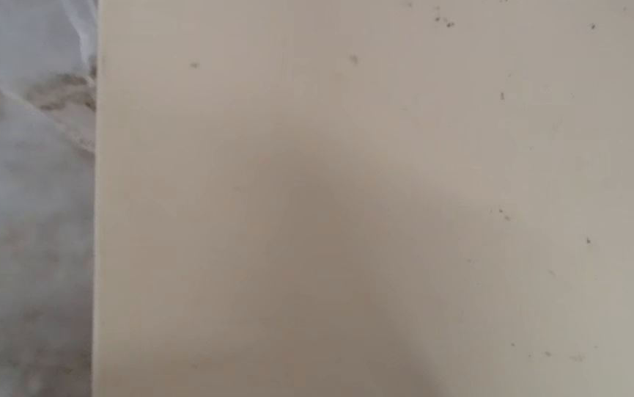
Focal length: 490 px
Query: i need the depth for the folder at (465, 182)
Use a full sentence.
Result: From the lens, the folder at (465, 182) is about 12.9 centimetres away.
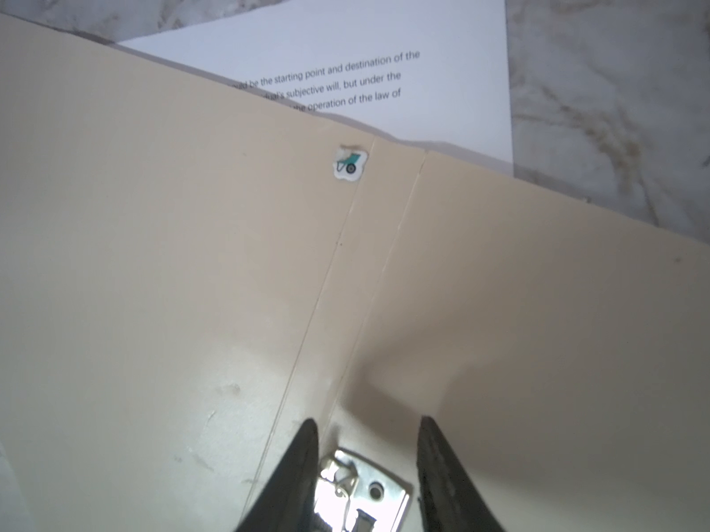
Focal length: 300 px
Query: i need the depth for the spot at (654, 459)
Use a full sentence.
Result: From the lens, the spot at (654, 459) is about 8.6 centimetres away.
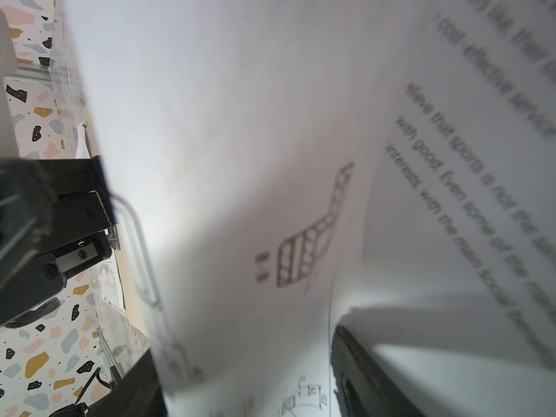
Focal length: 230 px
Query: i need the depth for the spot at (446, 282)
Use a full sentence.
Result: From the lens, the spot at (446, 282) is about 7.1 centimetres away.
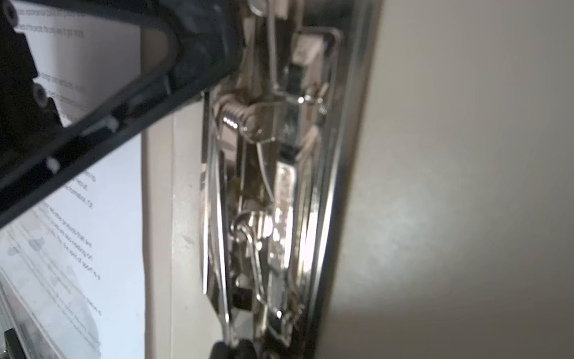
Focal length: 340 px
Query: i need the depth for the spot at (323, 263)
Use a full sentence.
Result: From the lens, the spot at (323, 263) is about 7.7 centimetres away.
